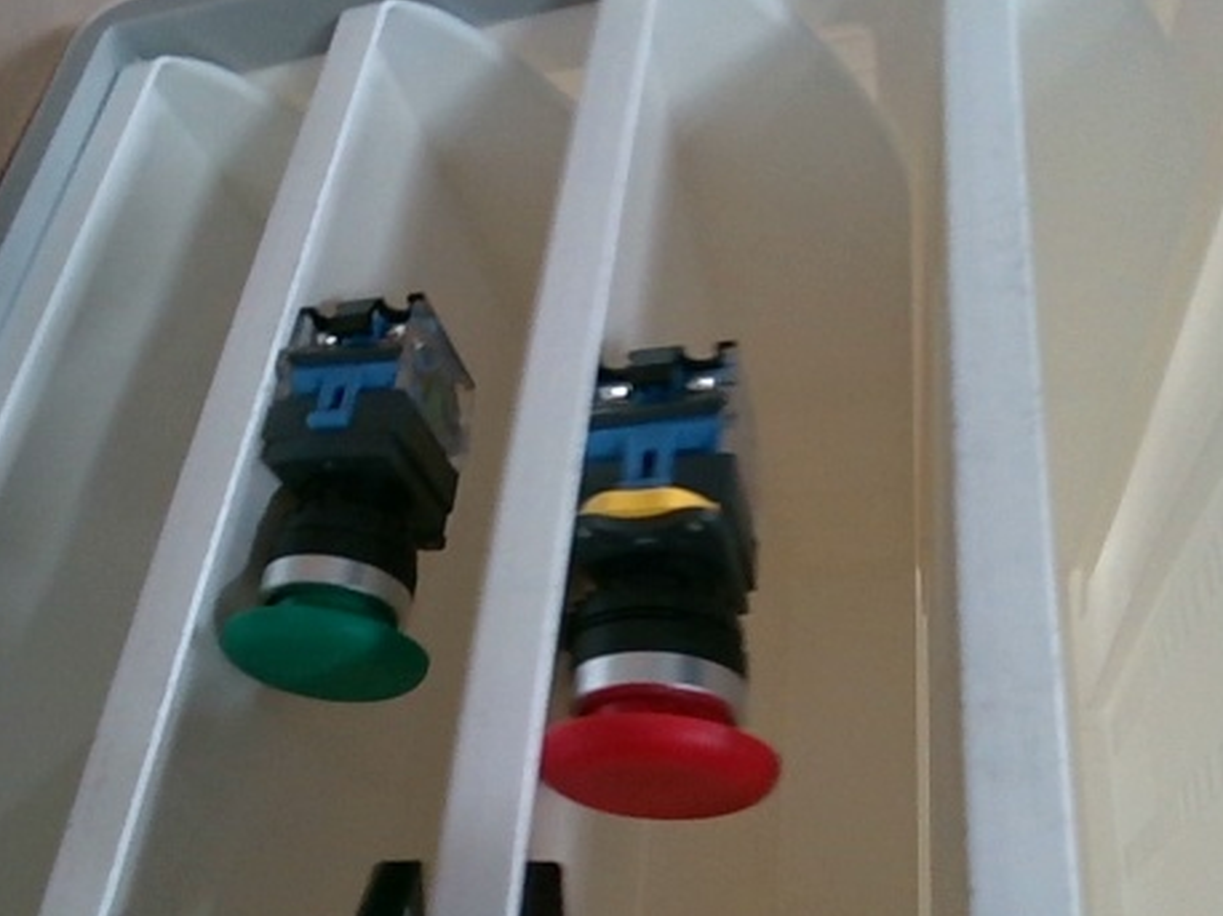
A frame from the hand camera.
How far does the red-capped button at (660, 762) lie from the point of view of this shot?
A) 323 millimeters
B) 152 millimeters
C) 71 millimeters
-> B)
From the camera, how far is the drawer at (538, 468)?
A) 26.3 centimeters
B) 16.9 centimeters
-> B)
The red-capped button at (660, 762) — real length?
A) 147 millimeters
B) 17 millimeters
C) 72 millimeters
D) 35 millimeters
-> D)
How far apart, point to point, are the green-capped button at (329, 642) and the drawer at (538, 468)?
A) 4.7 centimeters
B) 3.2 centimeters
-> A)
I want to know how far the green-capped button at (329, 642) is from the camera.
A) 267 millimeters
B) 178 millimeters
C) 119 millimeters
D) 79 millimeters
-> B)
